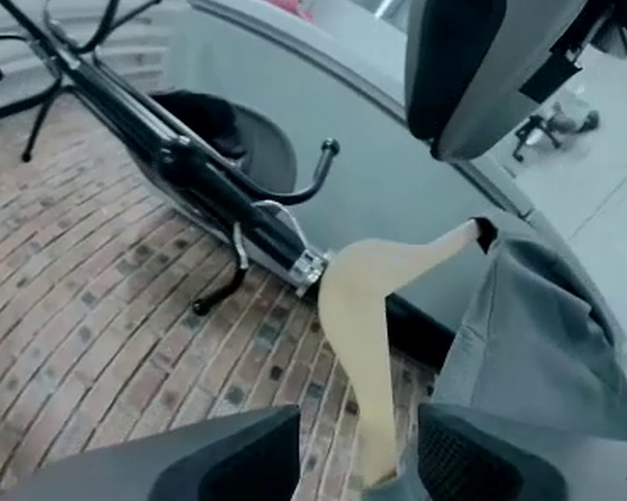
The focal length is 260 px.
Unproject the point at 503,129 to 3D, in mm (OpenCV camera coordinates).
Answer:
(81, -56, 91)

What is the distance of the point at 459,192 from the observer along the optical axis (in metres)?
0.44

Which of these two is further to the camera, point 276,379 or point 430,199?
point 276,379

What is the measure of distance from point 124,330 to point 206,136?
0.45m

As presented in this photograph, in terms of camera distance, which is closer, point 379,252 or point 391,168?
point 379,252

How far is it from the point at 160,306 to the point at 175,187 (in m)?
0.47

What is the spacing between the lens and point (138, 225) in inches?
27.33

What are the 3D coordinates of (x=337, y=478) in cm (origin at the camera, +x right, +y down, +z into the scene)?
(3.6, 52.1, 45.7)

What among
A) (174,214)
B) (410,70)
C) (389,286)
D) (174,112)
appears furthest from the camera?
(174,214)

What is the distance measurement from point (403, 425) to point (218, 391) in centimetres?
54.4

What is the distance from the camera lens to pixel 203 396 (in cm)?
48.4

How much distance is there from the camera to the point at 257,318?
673mm

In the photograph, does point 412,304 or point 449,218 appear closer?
point 449,218

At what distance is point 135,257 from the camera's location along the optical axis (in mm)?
627

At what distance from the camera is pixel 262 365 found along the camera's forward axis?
23.13 inches

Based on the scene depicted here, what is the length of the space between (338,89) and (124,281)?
2.064 ft

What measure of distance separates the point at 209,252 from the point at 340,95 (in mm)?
548

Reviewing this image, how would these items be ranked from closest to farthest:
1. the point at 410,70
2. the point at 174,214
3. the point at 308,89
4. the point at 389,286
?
1. the point at 410,70
2. the point at 389,286
3. the point at 308,89
4. the point at 174,214

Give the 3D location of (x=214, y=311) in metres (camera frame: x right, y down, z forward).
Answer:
(-0.251, 0.150, 0.629)

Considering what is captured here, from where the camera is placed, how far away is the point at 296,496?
402 mm

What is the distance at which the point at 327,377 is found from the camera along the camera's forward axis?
0.64m

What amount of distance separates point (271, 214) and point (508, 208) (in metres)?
0.45

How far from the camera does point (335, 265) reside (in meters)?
0.16
